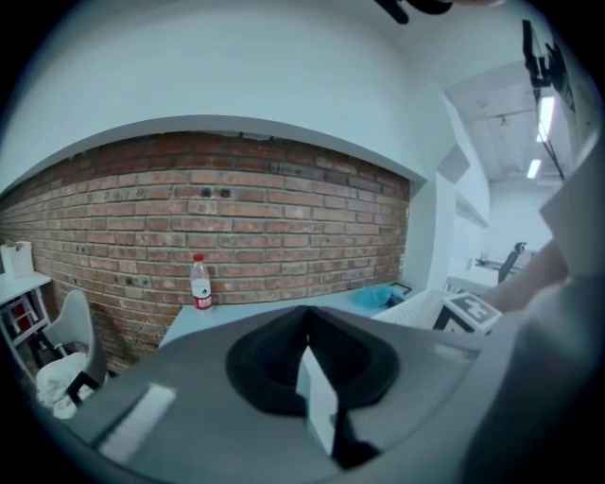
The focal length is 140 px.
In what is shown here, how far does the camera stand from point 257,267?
0.548 m

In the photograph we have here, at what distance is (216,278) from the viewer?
1.623 ft

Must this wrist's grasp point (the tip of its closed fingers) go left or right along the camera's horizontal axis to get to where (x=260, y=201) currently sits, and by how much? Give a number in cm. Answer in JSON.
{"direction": "left", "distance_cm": 17.3}

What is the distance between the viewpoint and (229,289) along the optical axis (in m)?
0.516

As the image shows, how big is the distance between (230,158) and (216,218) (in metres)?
0.235

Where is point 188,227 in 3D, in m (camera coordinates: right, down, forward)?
(-0.424, -0.039, 0.442)

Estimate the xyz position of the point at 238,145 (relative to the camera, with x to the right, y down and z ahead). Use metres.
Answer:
(-0.250, -0.358, 0.465)

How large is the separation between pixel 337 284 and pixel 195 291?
611 mm

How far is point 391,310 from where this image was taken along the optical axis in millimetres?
200

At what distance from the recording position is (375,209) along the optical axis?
28.49 inches

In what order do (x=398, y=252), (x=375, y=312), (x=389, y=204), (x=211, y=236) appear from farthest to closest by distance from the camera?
(x=398, y=252) > (x=389, y=204) > (x=375, y=312) > (x=211, y=236)

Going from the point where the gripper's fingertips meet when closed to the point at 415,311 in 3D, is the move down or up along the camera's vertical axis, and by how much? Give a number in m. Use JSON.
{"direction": "down", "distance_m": 0.102}

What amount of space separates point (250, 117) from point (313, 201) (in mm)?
389

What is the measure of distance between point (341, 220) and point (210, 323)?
67.9 cm

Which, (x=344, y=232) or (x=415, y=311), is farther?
(x=344, y=232)

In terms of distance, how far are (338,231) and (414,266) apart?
0.626 meters

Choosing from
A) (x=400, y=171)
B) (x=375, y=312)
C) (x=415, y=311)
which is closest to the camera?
(x=415, y=311)

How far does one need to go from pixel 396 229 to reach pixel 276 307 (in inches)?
32.22

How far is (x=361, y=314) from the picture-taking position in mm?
514

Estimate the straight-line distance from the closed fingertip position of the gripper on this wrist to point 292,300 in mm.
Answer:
553

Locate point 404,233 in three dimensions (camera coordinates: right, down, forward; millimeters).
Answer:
(673, -26, 841)

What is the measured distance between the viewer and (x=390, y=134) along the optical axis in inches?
21.40

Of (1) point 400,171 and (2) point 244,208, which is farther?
(1) point 400,171

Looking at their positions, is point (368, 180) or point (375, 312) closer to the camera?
point (375, 312)

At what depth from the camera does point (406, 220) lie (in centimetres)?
83.5

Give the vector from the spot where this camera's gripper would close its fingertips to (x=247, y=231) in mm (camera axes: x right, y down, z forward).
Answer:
(-222, -79, 409)

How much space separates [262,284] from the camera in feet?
1.839
